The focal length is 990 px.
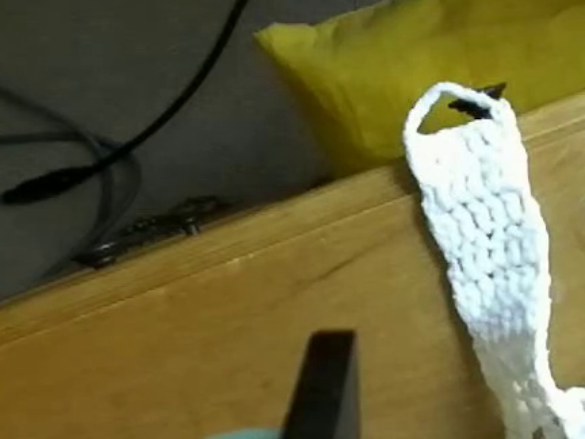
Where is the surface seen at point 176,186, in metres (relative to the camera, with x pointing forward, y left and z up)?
(1.212, 0.133, 0.039)

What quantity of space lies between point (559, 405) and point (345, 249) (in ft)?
0.358

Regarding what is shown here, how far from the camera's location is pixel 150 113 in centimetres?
120.9

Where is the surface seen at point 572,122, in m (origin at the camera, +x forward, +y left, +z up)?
(0.395, -0.114, 0.040)

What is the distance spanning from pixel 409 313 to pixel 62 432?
16.3 cm

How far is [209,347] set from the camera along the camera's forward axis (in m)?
0.435

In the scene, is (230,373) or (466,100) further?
(230,373)

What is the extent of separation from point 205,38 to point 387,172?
0.806 meters

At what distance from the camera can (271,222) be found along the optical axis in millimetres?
425

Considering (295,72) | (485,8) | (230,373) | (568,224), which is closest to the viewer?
(568,224)

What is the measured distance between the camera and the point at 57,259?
1.253 metres

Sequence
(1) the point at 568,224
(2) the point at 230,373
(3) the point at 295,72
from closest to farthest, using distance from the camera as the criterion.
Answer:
(1) the point at 568,224 < (2) the point at 230,373 < (3) the point at 295,72

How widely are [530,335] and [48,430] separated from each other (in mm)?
216

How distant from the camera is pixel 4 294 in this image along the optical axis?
1.270m

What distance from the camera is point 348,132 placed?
70.1 cm

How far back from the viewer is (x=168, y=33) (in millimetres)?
1192

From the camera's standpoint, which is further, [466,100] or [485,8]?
[485,8]

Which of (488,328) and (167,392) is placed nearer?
(488,328)

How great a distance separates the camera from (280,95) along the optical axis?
1.173 m

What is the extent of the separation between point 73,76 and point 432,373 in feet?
2.931

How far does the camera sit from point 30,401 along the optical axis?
1.496 ft

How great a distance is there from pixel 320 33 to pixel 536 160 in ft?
1.118

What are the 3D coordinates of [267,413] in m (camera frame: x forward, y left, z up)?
(0.434, 0.010, -0.084)
